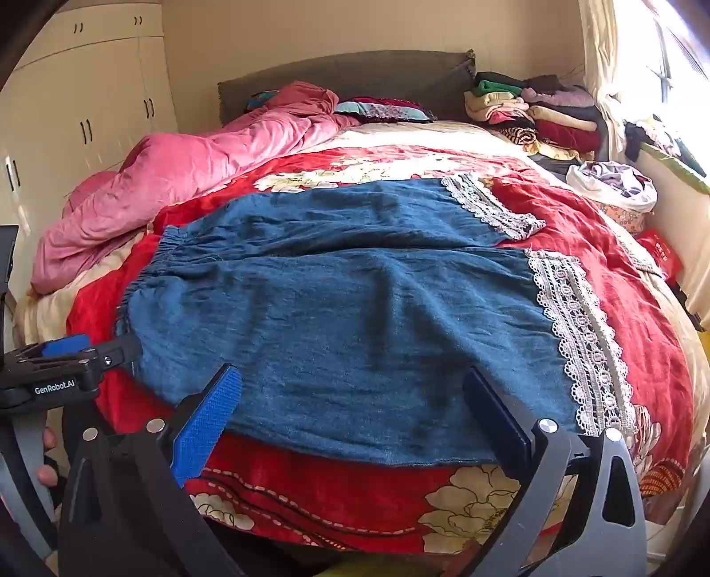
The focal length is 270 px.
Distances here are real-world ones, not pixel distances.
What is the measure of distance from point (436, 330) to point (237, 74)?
276.3cm

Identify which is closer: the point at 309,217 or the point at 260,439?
the point at 260,439

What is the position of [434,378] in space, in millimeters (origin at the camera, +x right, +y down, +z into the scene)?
(51, 54, 160)

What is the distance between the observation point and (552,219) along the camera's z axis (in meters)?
0.27

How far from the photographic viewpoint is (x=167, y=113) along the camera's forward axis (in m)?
1.88

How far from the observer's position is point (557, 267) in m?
0.21

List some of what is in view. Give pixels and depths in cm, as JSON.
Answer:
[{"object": "headboard", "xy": [355, 71], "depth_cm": 154.7}]

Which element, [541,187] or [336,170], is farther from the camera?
[336,170]

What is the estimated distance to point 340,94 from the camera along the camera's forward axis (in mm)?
1662

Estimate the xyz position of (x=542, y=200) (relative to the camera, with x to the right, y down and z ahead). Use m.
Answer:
(0.279, -0.134, 0.312)

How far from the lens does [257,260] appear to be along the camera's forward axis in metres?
0.26

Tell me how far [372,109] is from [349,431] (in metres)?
1.79

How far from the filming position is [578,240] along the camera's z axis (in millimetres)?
247

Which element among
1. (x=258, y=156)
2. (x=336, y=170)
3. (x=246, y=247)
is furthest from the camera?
(x=258, y=156)

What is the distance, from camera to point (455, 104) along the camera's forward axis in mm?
1565

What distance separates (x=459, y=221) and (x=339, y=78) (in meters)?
2.00

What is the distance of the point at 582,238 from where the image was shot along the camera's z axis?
251mm
